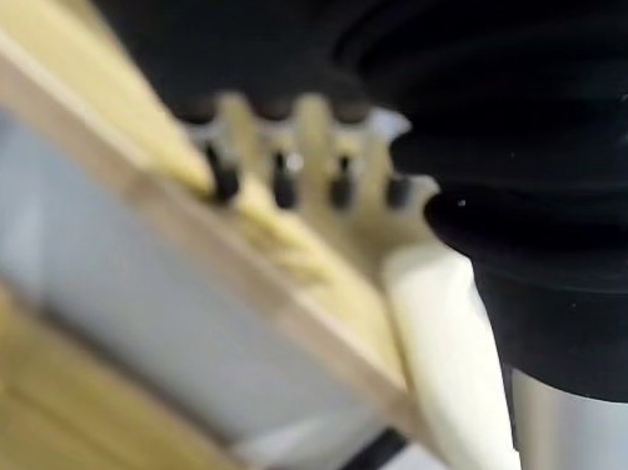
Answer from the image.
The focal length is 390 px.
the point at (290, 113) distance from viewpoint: 4.7 in
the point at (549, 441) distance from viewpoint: 3.5 in
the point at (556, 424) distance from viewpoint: 3.4 in
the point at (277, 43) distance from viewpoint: 3.3 in
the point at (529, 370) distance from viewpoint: 3.4 in
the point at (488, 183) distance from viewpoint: 2.6 in
